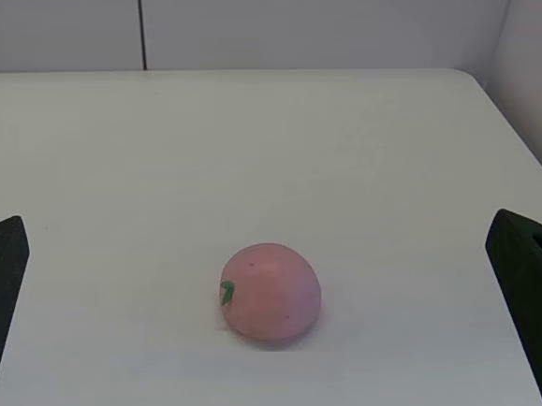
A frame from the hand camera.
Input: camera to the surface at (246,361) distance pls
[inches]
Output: about 15.7 in
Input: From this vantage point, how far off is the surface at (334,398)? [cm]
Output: about 38.3 cm
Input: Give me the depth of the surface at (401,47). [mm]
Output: about 763 mm
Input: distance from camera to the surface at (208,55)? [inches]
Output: about 28.8 in
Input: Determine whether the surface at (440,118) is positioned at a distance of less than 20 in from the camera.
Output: nope
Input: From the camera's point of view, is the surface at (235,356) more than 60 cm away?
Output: nope
